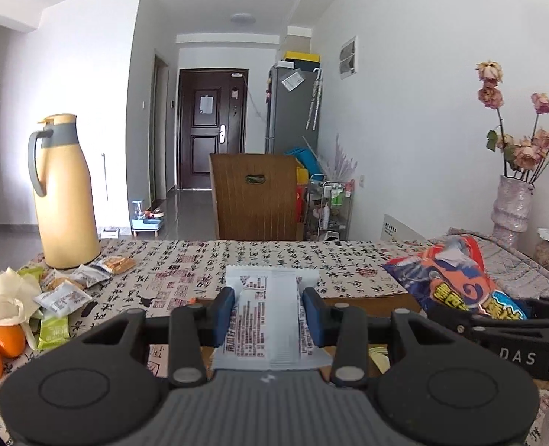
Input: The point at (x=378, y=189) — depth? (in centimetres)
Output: About 172.6 centimetres.
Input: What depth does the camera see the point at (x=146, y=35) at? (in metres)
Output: About 2.284 metres.
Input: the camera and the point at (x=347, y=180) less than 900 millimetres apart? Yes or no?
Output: No.
